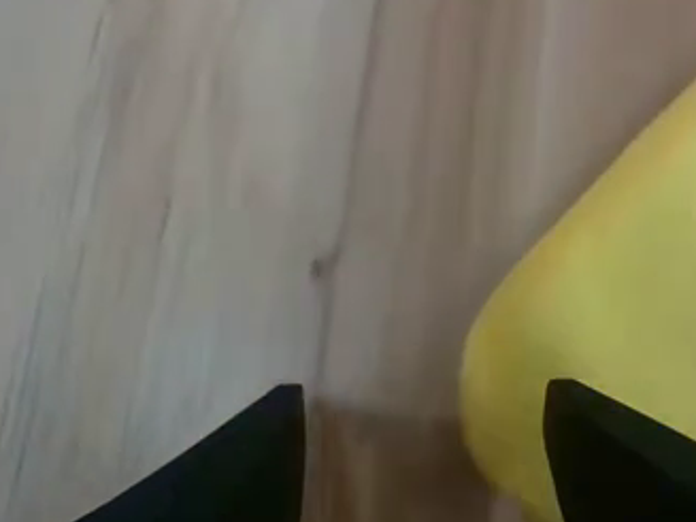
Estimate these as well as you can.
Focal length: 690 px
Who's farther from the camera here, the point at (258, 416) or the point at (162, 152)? point at (162, 152)
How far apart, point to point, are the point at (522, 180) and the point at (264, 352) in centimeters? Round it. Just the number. 6
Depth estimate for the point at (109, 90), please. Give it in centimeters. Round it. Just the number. 13
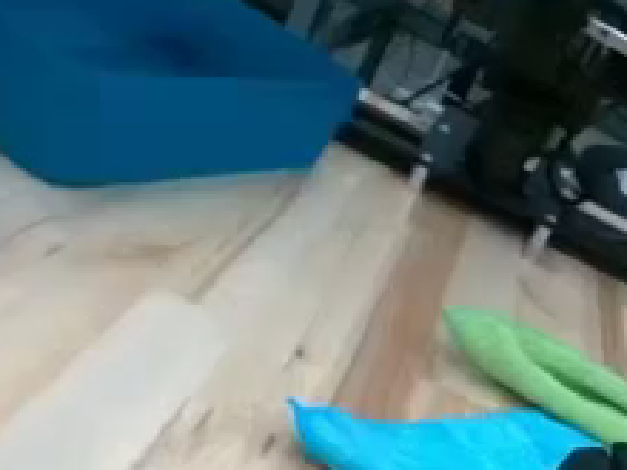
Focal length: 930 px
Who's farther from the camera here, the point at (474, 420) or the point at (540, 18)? point at (540, 18)
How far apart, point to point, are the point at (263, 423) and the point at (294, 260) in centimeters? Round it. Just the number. 15
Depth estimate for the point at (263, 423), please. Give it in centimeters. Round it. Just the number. 37
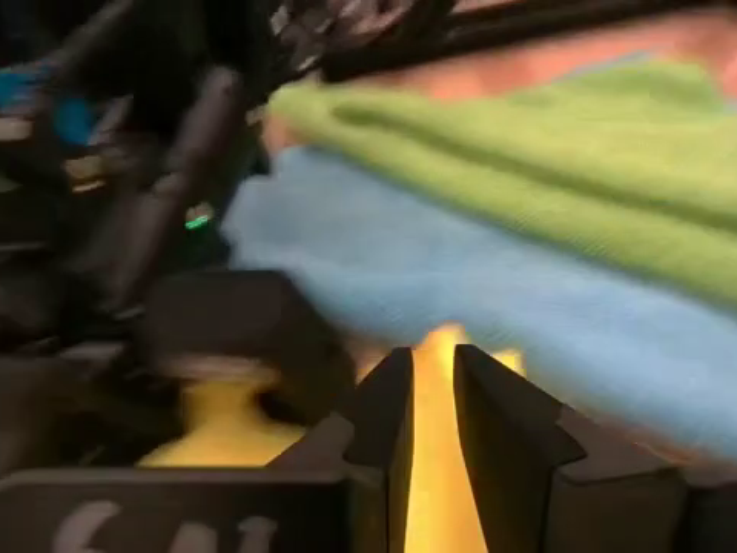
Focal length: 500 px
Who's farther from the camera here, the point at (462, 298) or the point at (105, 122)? point at (462, 298)
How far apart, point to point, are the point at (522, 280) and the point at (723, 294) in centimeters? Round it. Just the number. 6
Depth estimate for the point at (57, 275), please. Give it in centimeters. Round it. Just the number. 14
